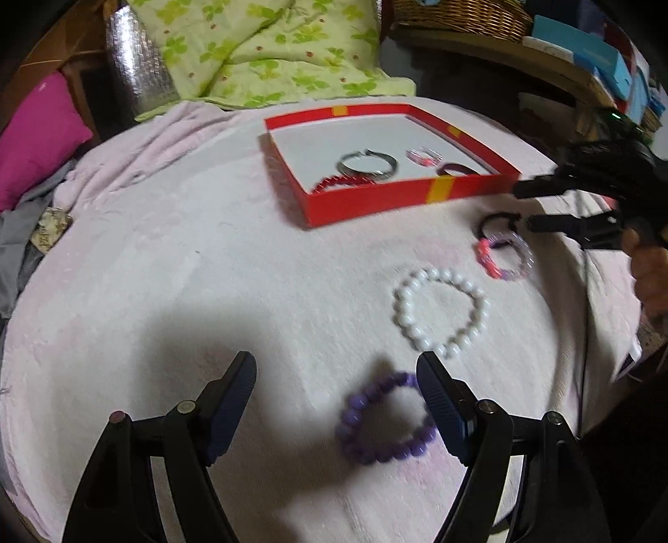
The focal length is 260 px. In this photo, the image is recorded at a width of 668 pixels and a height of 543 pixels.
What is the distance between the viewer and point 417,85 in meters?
0.906

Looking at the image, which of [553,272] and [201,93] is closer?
[553,272]

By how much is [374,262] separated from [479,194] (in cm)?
16.0

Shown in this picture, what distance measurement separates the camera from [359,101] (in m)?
0.531

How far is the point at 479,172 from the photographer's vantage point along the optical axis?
0.275 m

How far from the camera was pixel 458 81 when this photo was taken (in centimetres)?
77.5

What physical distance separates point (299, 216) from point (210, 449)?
0.645 feet

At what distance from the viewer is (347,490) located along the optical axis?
0.321ft

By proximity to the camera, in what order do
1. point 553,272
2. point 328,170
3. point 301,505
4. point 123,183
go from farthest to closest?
point 123,183
point 328,170
point 553,272
point 301,505

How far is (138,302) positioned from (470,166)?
0.396 metres

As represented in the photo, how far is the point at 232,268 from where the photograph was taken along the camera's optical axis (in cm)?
19.1

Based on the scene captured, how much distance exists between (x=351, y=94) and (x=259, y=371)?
68.0 cm

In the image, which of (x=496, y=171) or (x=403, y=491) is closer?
(x=403, y=491)

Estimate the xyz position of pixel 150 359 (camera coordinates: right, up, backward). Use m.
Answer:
(-0.129, -0.059, -0.139)

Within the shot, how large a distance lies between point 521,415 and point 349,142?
0.343 meters

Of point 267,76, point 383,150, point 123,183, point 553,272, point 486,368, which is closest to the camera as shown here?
point 486,368

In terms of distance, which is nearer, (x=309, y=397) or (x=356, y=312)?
(x=309, y=397)

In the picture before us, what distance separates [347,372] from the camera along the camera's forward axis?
0.452 feet

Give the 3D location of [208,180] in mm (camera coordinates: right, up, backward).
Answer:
(-157, 117, -284)

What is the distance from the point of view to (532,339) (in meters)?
0.140

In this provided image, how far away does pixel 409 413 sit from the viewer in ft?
0.400

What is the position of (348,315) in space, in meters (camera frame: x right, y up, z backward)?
(0.009, -0.028, -0.160)

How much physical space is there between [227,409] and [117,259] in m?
0.242
